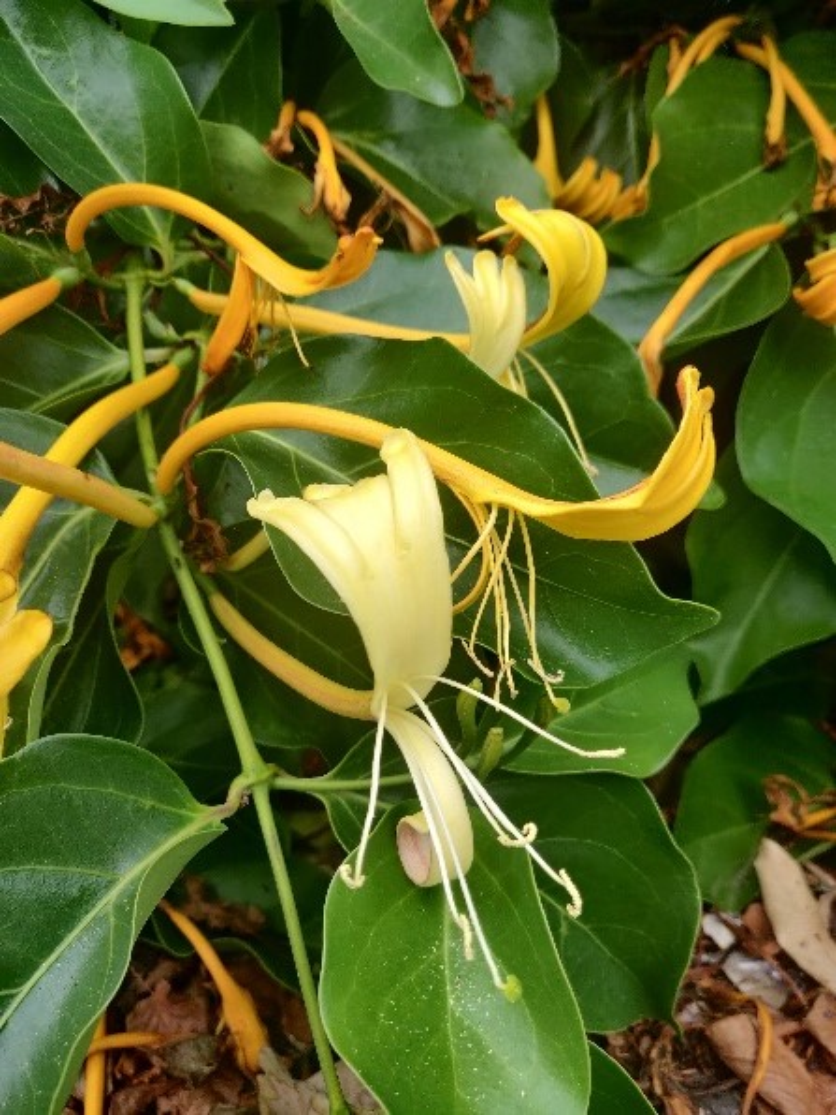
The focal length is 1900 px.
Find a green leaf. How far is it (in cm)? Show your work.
Position in the image: (489, 442)
Opposite edges: (287, 352), (679, 640)
Span in the image = sqrt((679 - 287)**2 + (640 - 352)**2) = 486 px
Physical span ~ 5.4 cm
Distance = focal length * physical span / span in the image = 1900 * 5.4 / 486 = 21.1 cm
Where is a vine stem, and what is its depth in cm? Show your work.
Position in the image: (230, 704)
Opposite edges: (126, 277), (343, 1108)
Span in the image = sqrt((343 - 126)**2 + (1108 - 277)**2) = 859 px
Physical span ~ 10.4 cm
Distance = focal length * physical span / span in the image = 1900 * 10.4 / 859 = 23.0 cm
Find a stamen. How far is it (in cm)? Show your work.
Position in the image: (459, 917)
Opposite edges: (416, 764), (500, 990)
Span in the image = sqrt((500 - 416)**2 + (990 - 764)**2) = 241 px
Physical span ~ 2.6 cm
Distance = focal length * physical span / span in the image = 1900 * 2.6 / 241 = 20.5 cm
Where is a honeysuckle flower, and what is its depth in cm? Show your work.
Position in the image: (401, 661)
Opposite edges: (345, 487), (502, 986)
Span in the image = sqrt((502 - 345)**2 + (986 - 487)**2) = 523 px
Physical span ~ 5.0 cm
Distance = focal length * physical span / span in the image = 1900 * 5.0 / 523 = 18.2 cm
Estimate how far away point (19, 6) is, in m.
0.237
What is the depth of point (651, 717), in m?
0.256
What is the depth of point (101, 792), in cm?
21.3
